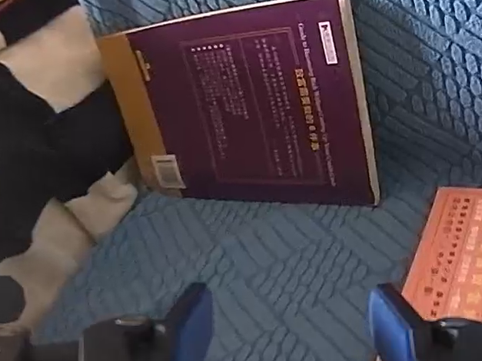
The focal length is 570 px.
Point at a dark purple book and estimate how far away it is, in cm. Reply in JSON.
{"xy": [240, 102], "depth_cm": 41.3}
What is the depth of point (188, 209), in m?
0.468
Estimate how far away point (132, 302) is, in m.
0.402
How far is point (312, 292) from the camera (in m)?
0.359
